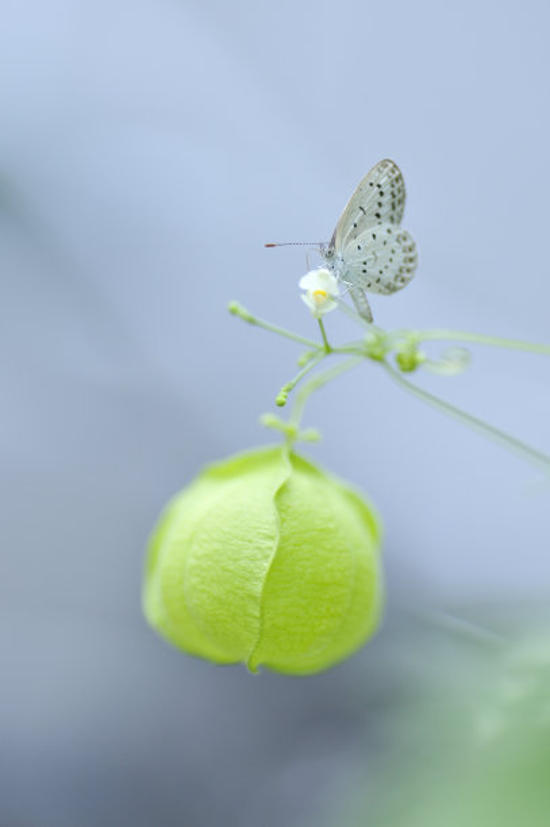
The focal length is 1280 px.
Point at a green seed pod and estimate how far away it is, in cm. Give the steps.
Location: (265, 566)
Edge pixels: (149, 561), (379, 569)
Span in pixels = √((379 - 149)² + (569 - 561)²) = 230 px
Actual span ≈ 2.8 cm
Distance = focal length × actual span / span in pixels = 1280 × 2.8 / 230 = 15.6 cm
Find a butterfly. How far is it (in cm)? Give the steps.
Location: (373, 239)
Edge pixels: (362, 316), (385, 160)
Span in pixels = √((385 - 362)² + (316 - 160)²) = 158 px
Actual span ≈ 1.8 cm
Distance = focal length × actual span / span in pixels = 1280 × 1.8 / 158 = 14.6 cm
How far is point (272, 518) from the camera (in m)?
0.152
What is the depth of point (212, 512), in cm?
15.7
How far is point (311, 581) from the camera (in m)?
0.152
